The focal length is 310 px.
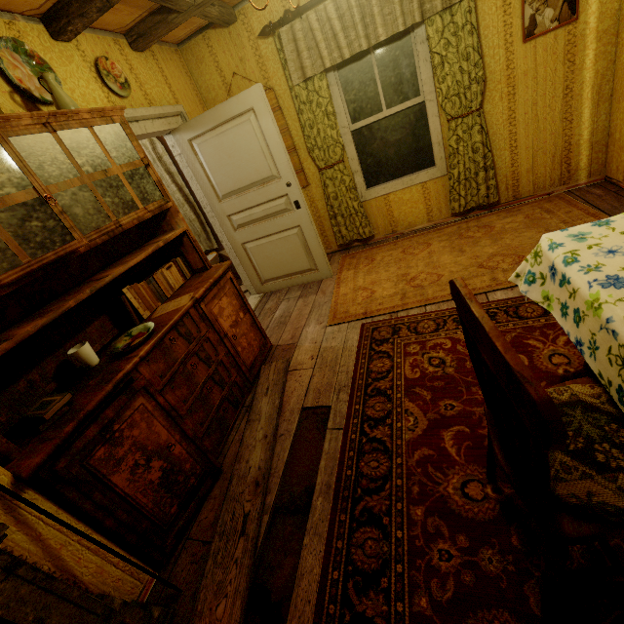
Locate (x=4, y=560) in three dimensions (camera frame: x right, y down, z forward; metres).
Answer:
(-1.04, 0.84, 1.06)

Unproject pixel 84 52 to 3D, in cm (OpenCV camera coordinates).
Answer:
(-180, -206, 247)

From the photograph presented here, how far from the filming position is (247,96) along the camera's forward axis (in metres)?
2.95

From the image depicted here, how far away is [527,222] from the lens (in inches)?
128

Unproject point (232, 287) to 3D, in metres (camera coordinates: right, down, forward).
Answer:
(-0.69, -0.22, 2.70)

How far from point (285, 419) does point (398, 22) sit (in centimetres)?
371

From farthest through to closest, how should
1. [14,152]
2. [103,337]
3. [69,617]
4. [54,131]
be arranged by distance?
[103,337]
[54,131]
[14,152]
[69,617]

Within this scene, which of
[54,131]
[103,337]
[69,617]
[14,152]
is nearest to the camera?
[69,617]

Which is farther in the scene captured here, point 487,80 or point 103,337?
point 487,80

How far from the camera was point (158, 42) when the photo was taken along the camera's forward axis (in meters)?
3.29

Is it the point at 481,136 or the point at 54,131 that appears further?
the point at 481,136

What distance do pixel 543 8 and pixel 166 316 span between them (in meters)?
4.18

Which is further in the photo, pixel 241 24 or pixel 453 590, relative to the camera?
pixel 241 24

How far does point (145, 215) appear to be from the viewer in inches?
85.2

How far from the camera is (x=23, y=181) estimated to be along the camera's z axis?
4.85ft

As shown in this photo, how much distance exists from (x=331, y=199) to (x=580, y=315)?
133 inches

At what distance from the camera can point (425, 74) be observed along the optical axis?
3.23 meters

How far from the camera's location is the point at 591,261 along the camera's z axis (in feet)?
3.74

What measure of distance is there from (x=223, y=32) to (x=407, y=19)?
6.38 ft

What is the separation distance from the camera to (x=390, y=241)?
4.21 m

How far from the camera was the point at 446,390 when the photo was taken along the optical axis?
195 centimetres

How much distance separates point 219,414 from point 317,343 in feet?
3.43

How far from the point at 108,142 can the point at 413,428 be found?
2600 mm
